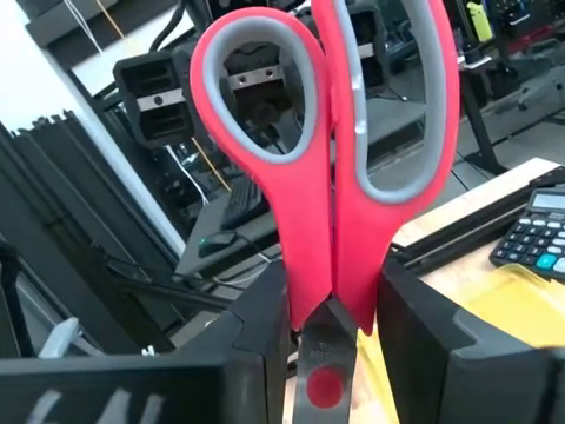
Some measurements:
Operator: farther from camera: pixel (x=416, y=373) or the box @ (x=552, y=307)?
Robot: box @ (x=552, y=307)
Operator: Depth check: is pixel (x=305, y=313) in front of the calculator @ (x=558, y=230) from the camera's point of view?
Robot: yes
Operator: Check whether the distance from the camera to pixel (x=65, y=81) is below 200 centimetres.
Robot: no
